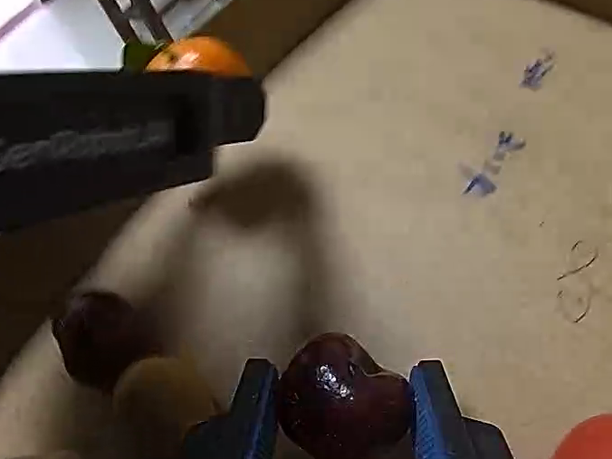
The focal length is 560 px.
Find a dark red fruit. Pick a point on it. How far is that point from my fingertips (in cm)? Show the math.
Where the fingertips would meet: at (344, 386), depth: about 12.9 cm
Dark red fruit: at (342, 408), depth: about 11.0 cm
Ahead = object depth - fingertip depth = 11.0 - 12.9 = -1.9 cm
Right of the fingertips: about -0.1 cm
Down from the fingertips: about -0.1 cm
Total distance = sqrt(ahead^2 + right^2 + down^2) = sqrt((-1.9)^2 + (-0.1)^2 + (-0.1)^2) = 1.9 cm
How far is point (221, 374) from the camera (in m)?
0.157
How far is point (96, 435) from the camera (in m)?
0.156
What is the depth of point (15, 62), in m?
2.180
